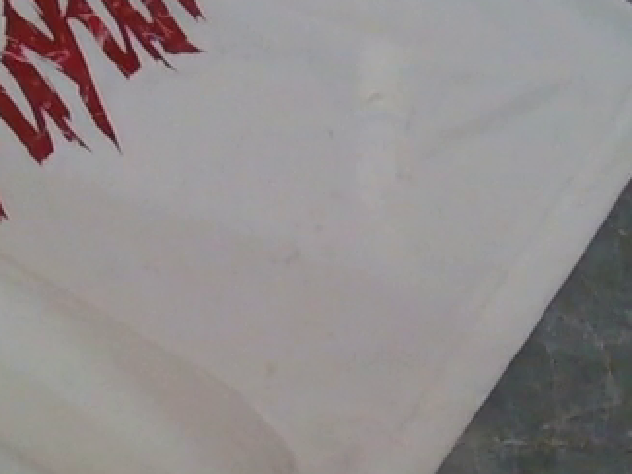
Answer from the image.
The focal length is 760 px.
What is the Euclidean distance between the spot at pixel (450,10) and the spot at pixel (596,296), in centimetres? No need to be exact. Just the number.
14

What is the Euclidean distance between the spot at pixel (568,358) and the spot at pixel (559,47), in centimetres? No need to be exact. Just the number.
14

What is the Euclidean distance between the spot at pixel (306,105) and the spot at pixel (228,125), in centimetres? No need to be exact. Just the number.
3

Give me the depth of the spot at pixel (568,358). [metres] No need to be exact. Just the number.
0.30

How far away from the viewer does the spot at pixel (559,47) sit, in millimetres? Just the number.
353

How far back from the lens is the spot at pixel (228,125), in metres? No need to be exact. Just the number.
0.30

